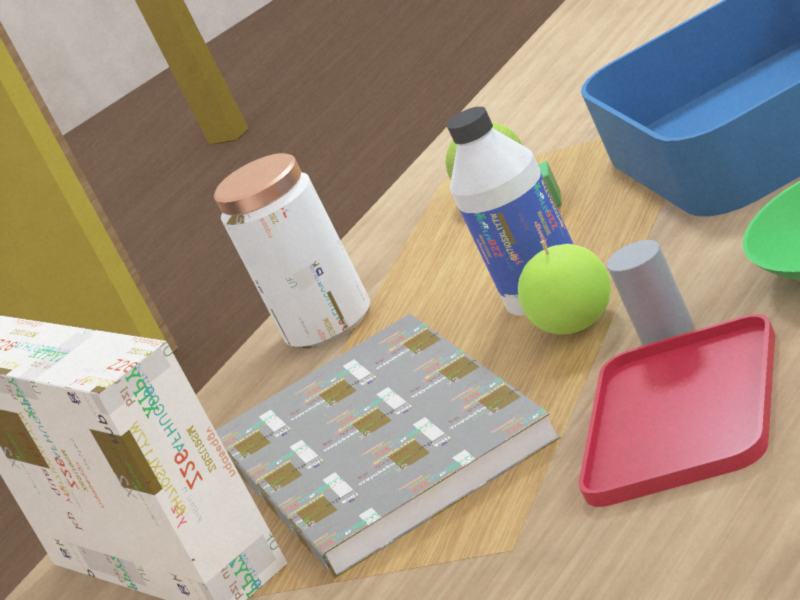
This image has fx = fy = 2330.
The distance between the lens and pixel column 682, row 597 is 4 ft.
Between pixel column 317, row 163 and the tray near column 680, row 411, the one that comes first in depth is the tray near column 680, row 411.
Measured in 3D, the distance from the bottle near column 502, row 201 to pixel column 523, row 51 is 2 ft.
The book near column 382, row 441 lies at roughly 5 ft from the camera.
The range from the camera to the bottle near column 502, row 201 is 5 ft.
